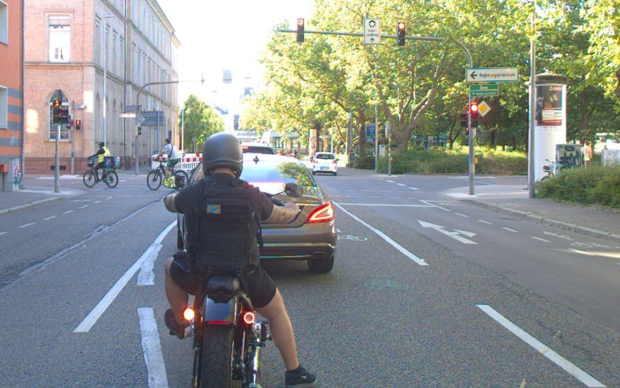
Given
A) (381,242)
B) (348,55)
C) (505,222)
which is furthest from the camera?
(348,55)

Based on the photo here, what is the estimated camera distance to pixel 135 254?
41.1ft

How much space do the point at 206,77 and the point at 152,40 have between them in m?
23.8

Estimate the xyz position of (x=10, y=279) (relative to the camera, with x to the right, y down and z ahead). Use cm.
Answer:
(-369, 100, 1037)

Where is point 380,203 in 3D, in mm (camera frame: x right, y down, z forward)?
(2057, 255, 25126)

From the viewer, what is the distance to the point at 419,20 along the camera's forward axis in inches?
1939

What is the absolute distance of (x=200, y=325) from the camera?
4701mm

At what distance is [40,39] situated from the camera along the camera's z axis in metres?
47.0

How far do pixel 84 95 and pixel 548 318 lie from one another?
42456 millimetres

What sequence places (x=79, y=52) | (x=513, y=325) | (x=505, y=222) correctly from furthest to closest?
(x=79, y=52)
(x=505, y=222)
(x=513, y=325)

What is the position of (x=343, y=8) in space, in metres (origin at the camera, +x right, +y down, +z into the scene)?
(2.12, -11.20, 53.53)

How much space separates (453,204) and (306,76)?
4777cm

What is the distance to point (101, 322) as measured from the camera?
7.59m

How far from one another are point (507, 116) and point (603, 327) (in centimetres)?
5752

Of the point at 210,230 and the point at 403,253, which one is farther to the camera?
the point at 403,253

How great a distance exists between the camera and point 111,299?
8.80 metres

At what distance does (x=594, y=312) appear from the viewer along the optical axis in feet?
28.0

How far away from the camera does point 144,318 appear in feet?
25.6

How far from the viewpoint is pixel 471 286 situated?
988cm

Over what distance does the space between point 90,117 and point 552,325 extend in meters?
42.4

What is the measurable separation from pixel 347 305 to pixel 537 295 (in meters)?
2.34

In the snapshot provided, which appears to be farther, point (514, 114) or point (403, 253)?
point (514, 114)

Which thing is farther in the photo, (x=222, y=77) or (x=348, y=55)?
(x=348, y=55)
